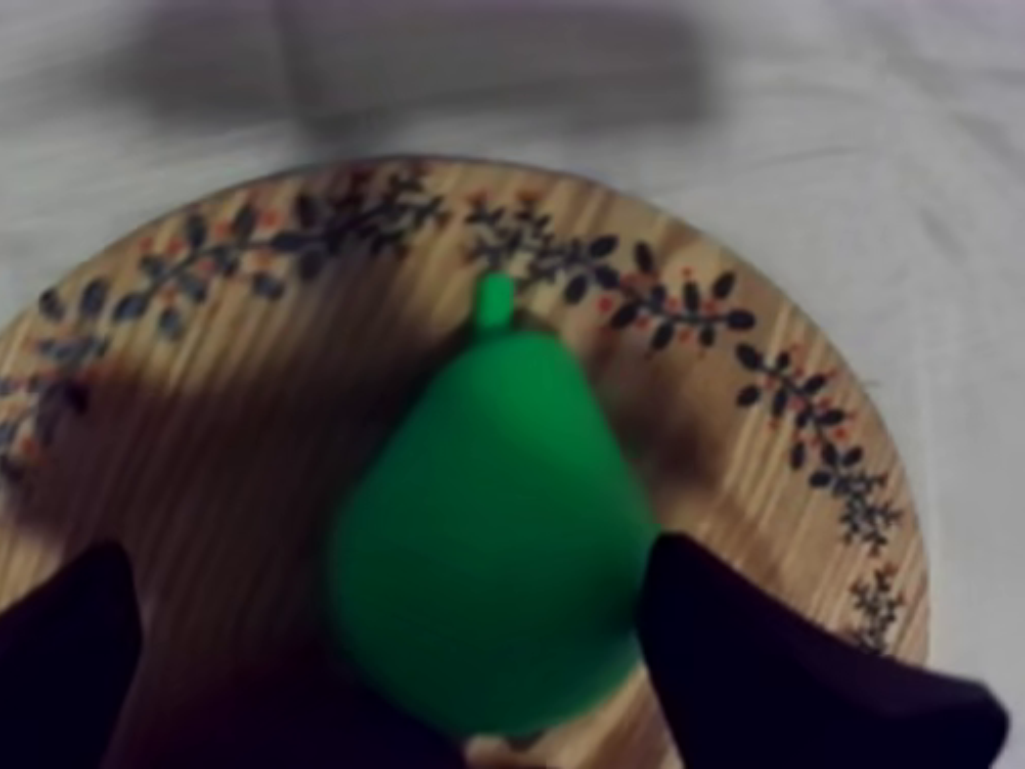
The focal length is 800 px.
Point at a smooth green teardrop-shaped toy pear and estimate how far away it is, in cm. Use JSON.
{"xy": [496, 526], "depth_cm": 14.0}
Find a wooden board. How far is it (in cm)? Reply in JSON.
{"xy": [172, 412], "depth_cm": 17.0}
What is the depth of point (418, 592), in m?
0.143
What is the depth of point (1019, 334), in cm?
20.2
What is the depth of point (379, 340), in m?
0.176
